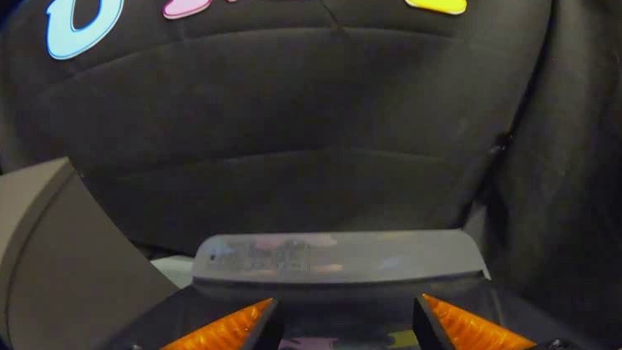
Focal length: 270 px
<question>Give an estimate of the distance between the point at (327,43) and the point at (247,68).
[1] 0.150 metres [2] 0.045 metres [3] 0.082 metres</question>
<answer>1</answer>
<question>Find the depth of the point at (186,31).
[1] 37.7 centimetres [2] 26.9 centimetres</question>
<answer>1</answer>
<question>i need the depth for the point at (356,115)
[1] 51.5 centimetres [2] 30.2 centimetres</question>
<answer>1</answer>
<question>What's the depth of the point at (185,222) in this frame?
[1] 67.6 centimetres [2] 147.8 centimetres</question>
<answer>1</answer>
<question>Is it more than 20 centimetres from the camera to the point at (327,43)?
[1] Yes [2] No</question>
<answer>1</answer>
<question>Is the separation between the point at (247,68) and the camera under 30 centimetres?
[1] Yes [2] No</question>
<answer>2</answer>
